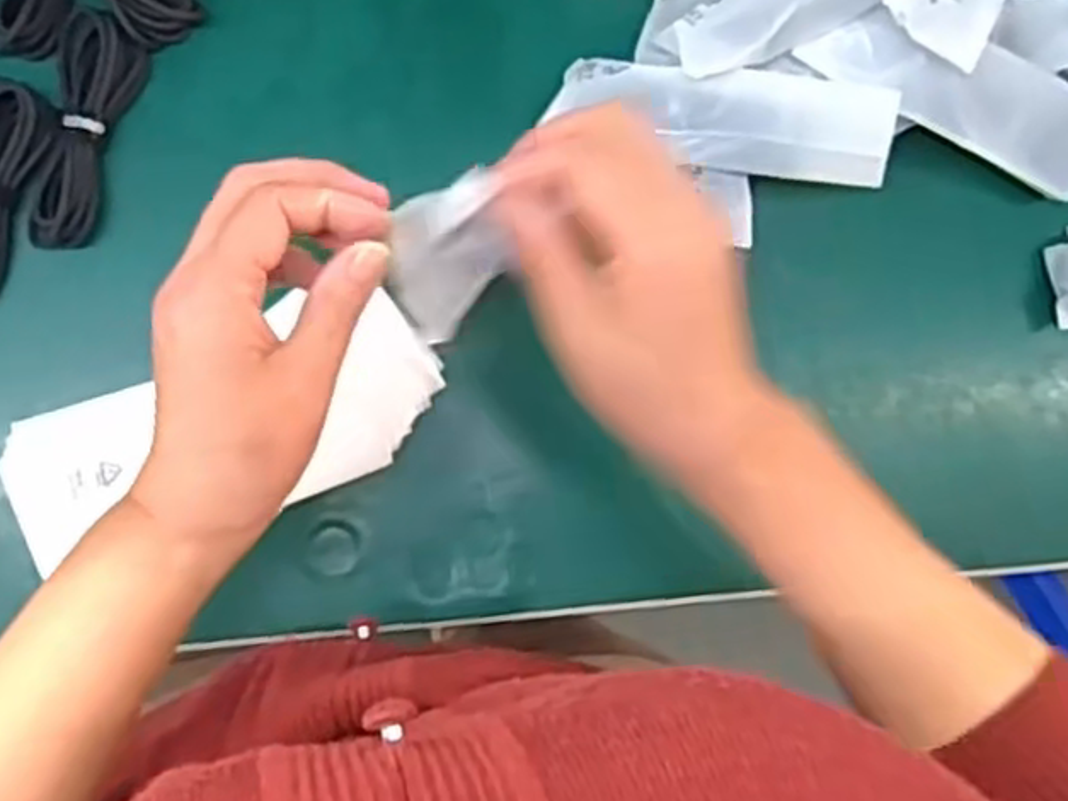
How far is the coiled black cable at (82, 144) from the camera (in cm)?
53.6
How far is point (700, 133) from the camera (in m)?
0.511
